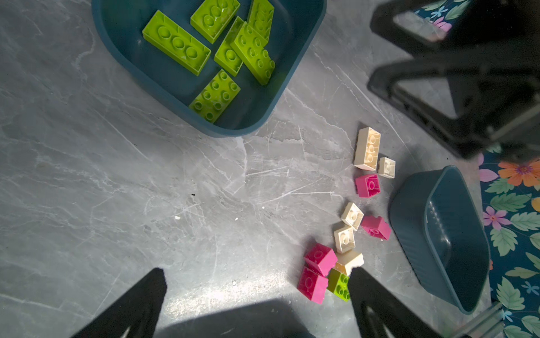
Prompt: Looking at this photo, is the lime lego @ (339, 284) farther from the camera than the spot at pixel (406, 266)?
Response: no

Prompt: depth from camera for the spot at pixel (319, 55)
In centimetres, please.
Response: approx. 31.5 centimetres

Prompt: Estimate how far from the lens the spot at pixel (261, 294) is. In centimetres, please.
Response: approx. 24.8 centimetres

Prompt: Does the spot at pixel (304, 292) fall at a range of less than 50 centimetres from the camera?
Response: yes

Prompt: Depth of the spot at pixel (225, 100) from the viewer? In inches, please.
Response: approx. 8.9 inches

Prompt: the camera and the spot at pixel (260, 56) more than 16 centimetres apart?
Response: yes

